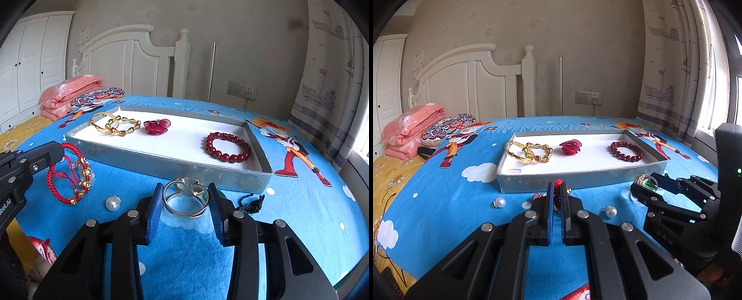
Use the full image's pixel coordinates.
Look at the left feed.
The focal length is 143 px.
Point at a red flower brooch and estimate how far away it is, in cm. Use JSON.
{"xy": [158, 126], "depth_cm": 23.6}
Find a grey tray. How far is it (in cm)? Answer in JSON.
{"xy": [143, 159], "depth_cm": 14.7}
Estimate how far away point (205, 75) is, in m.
0.770
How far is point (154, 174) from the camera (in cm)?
15.8
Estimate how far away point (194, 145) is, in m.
0.226
